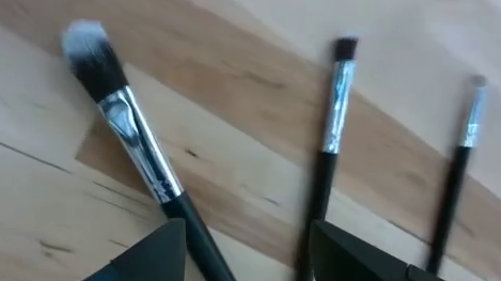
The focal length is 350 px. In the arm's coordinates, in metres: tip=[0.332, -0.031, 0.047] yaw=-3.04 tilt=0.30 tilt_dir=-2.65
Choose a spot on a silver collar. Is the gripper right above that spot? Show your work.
Silver collar: pixel (150, 165)
Where the gripper would land: (215, 196)
Error right in the picture ≈ -0.029 m
Error up in the picture ≈ 0.016 m
Picture right, in the arm's axes = (cos(yaw), sin(yaw)) = (cos(-3.04), sin(-3.04)) = (-0.995, -0.101)
Picture up, in the arm's axes = (-sin(yaw), cos(yaw)) = (0.101, -0.995)
Move = error right × picture right + error up × picture up = -0.029 × (-0.995, -0.101) + 0.016 × (0.101, -0.995) = (0.030, -0.013) m
New position = tip + move = (0.332, -0.031) + (0.030, -0.013) = (0.362, -0.044) m
Distance to move = √(0.030² + (-0.013)²) = 0.033 m
Lined up (within 0.02 m)? 0.033 ≥ 0.02, so no
